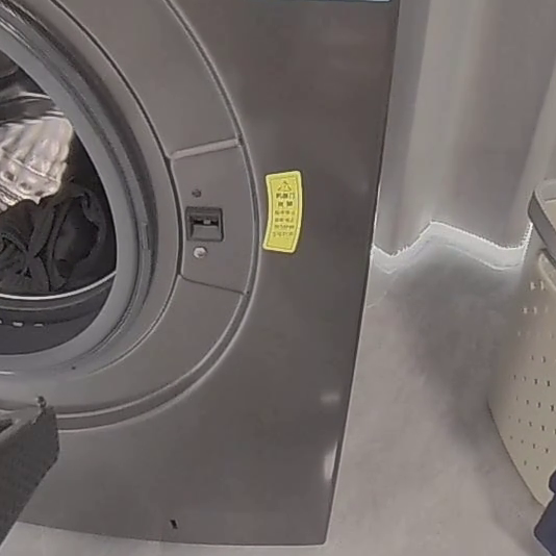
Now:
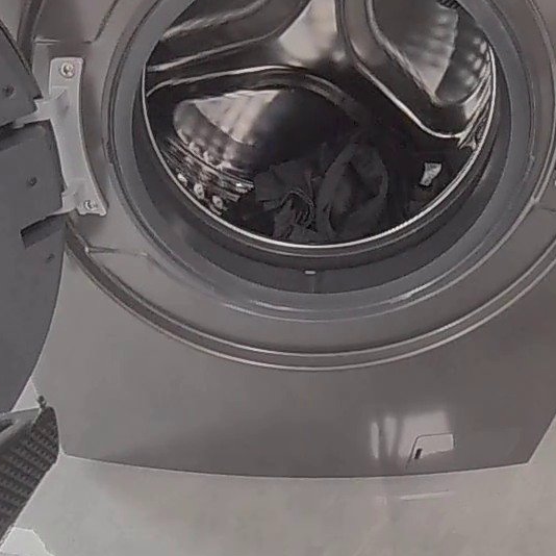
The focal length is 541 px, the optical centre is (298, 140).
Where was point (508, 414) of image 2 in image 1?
[264, 498]
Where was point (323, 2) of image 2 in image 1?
hidden
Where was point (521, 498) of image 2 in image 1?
out of view
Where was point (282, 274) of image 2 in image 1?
out of view
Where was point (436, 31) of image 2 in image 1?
hidden
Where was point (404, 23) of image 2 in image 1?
hidden
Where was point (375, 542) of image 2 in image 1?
out of view
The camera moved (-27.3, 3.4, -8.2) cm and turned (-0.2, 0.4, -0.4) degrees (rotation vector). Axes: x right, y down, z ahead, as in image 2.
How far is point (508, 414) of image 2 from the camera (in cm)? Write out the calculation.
Match in image 1: (264, 498)
Lens distortion: too large to triangulate
Depth: about 54.3 cm
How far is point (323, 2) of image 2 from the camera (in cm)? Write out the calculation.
Match in image 1: hidden, so can't triangulate
Depth: about 62.1 cm
